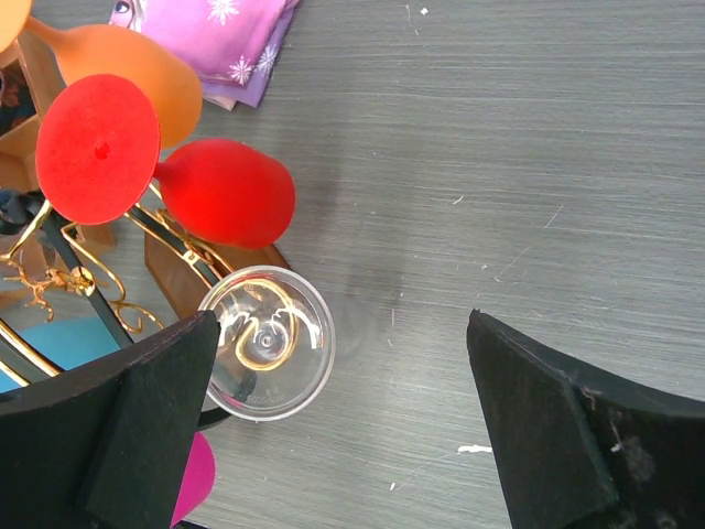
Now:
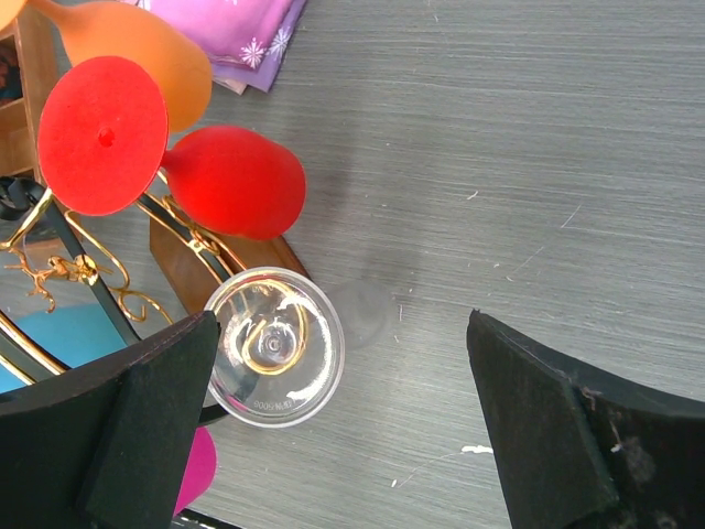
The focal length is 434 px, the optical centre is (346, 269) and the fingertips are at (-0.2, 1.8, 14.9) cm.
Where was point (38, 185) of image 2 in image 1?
[35, 200]
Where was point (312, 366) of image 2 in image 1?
[303, 361]
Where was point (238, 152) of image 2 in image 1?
[229, 164]
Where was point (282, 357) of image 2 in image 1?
[274, 353]
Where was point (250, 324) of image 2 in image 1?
[242, 321]
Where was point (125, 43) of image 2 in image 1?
[118, 62]
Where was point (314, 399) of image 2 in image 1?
[306, 392]
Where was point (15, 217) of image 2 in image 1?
[14, 231]
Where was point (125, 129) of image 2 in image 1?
[119, 142]
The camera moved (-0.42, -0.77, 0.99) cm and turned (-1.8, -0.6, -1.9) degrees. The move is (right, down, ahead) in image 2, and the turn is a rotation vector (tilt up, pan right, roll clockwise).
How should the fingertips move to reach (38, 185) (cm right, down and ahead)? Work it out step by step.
Same point in image 1: (35, 200)
Lens distortion: small
Corrected for the turn = (35, 200) rotated by (1.8, 0.6, 1.9) degrees = (43, 176)
Shift in y = 176 - 185 = -9 px, too small to triangulate
Depth by eye ≈ 28.6 cm
Right of the camera ≈ -20.6 cm
Down from the camera ≈ -5.6 cm
From the fingertips = (right, down, depth) - fingertips = (-20.6, -5.6, 28.6) - (-0.2, 1.8, 14.9) = (-20.4, -7.4, 13.7) cm
Would closing now pinch that exact spot? no
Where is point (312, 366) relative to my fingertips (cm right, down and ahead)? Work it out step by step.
Same point in image 1: (303, 361)
Lens distortion: small
Corrected for the turn = (303, 361) rotated by (1.8, 0.6, 1.9) degrees = (305, 345)
Shift in y = 345 - 366 = -21 px
Pixels from centre = 345 - 269 = 76 px
Depth = (focal length · move down - pixels from centre · move ahead) / shift = (434 · (-0.77) - 76 · 0.99) / (-21) = (-334.18 - 75.24) / (-21) = -409.42 / (-21) = 19.5 cm
Right of the camera = (x - centre x) · depth / focal length = (312 - 346) · 19.5 / 434 = -1.5 cm
Down from the camera = (y - centre y) · depth / focal length = (366 - 269) · 19.5 / 434 = 4.4 cm
From the fingertips = (right, down, depth) - fingertips = (-1.5, 4.4, 19.5) - (-0.2, 1.8, 14.9) = (-1.3, 2.6, 4.6) cm
Would closing now pinch that exact spot? no
